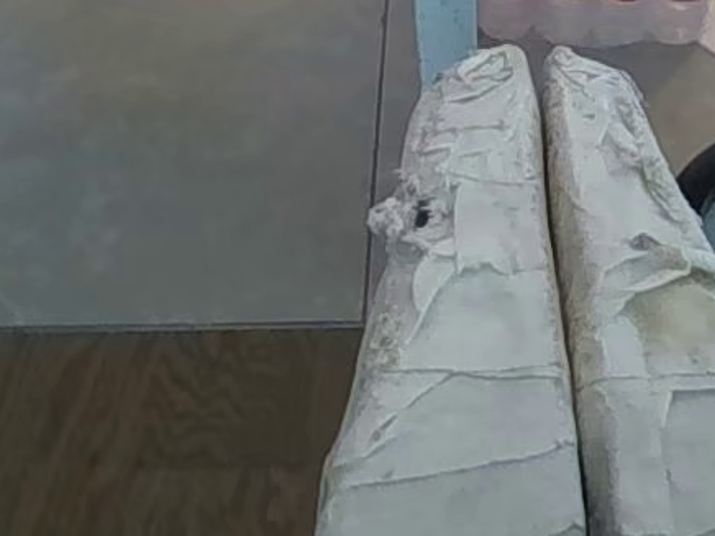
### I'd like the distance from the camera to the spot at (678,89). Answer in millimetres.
It's about 1116 mm away.

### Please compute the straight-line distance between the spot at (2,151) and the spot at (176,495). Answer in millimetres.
approx 470 mm

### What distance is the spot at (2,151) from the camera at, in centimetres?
113.6 cm.

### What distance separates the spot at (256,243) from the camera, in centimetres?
It's roughly 101.7 cm from the lens.

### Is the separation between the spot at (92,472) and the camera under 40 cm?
no

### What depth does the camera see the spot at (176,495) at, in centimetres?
Close to 85.6 cm.

